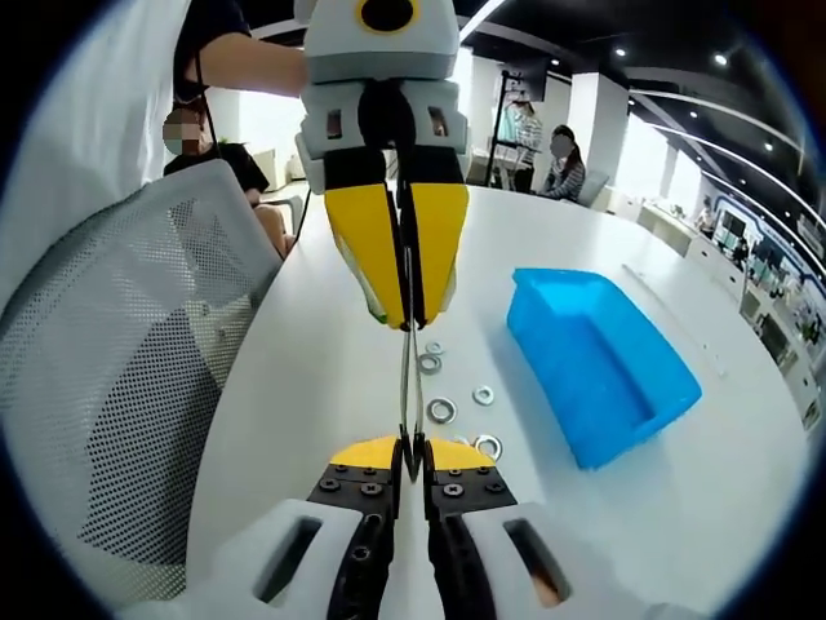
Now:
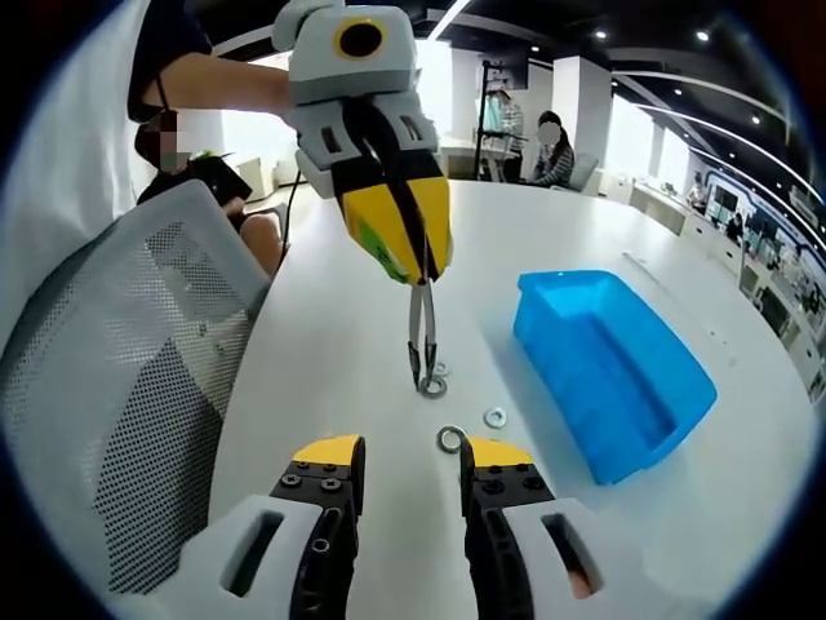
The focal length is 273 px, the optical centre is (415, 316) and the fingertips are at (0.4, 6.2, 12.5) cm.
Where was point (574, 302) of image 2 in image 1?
[569, 303]
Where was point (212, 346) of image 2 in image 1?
[214, 328]
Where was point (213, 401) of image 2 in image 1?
[212, 373]
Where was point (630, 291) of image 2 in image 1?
[621, 294]
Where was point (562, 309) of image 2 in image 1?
[555, 305]
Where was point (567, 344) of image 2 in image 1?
[558, 337]
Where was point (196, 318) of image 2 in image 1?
[205, 294]
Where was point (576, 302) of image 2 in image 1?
[570, 303]
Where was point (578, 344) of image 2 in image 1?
[569, 339]
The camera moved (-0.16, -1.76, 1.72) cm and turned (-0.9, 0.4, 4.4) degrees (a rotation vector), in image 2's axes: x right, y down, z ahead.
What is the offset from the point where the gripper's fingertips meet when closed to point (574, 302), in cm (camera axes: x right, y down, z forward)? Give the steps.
Match in image 1: (569, 303)
Lens distortion: too large to triangulate
Depth: about 22.5 cm
Right of the camera: about 15.0 cm
Down from the camera: about -1.3 cm
Offset = (right, down, depth) - fingertips = (15.0, -1.3, 22.5) - (0.4, 6.2, 12.5) = (14.6, -7.5, 10.0) cm
Between the fingers? no
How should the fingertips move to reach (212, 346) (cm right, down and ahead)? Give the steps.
Match in image 1: (214, 328)
Lens distortion: too large to triangulate
Depth: about 19.4 cm
Right of the camera: about -18.2 cm
Down from the camera: about 2.7 cm
Offset = (right, down, depth) - fingertips = (-18.2, 2.7, 19.4) - (0.4, 6.2, 12.5) = (-18.6, -3.5, 6.9) cm
Between the fingers? no
